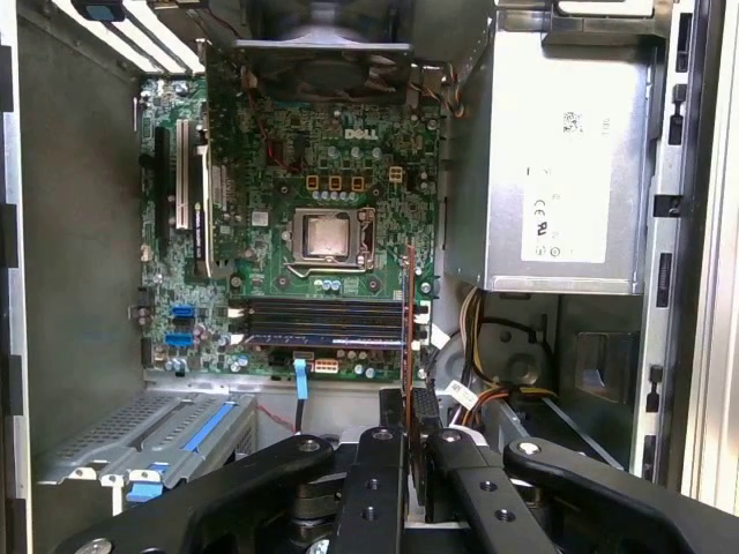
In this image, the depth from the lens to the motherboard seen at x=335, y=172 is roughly 371 millimeters.
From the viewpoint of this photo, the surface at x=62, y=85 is 288 millimeters away.
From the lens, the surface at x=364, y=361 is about 380 millimeters away.
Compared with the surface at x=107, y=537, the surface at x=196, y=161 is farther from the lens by 285 millimeters.
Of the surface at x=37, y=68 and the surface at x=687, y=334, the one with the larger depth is the surface at x=37, y=68.
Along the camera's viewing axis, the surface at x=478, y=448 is 115 millimeters out.
